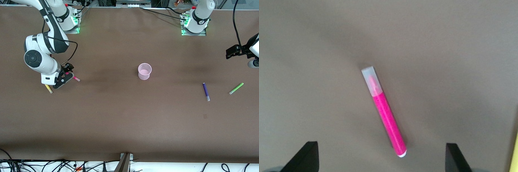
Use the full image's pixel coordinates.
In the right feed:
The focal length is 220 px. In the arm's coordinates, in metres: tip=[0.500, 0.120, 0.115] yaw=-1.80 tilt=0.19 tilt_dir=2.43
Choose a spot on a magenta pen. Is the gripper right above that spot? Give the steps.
Magenta pen: pixel (384, 112)
Spot straight below the gripper: (396, 91)
Gap right in the picture ≈ -0.014 m
Gap up in the picture ≈ -0.022 m
Picture right, in the arm's axes = (cos(yaw), sin(yaw)) = (cos(-1.80), sin(-1.80)) = (-0.227, -0.974)
Picture up, in the arm's axes = (-sin(yaw), cos(yaw)) = (0.974, -0.227)
Move = gap right · picture right + gap up · picture up = -0.014 · (-0.227, -0.974) + (-0.022) · (0.974, -0.227) = (-0.018, 0.019) m
New position = tip + move = (0.500, 0.120) + (-0.018, 0.019) = (0.482, 0.139) m
Length of the move = √((-0.018)² + 0.019²) = 0.026 m
Lined up (within 0.02 m)? 0.026 ≥ 0.02, so no
